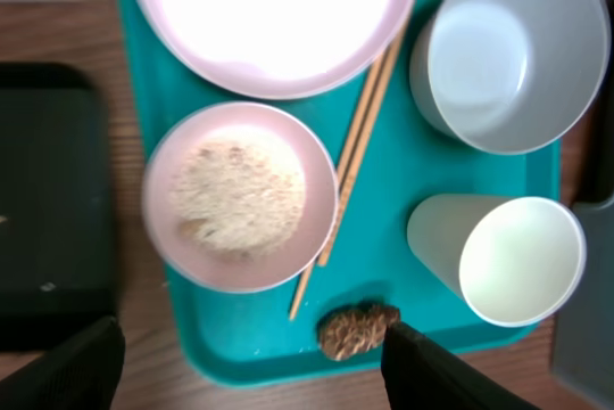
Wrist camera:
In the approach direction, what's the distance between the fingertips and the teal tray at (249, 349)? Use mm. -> 150 millimetres
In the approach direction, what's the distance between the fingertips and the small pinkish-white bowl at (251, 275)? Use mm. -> 137 millimetres
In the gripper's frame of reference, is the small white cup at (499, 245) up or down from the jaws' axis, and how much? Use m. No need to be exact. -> down: 0.05 metres
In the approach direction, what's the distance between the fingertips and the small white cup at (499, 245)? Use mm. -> 125 millimetres
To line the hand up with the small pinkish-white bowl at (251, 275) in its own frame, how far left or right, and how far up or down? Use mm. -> left: 2 millimetres / down: 82 millimetres
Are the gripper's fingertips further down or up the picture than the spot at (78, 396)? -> up
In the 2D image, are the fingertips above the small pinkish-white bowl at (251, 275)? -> no
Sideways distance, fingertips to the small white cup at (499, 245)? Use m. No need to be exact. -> right: 0.15 metres
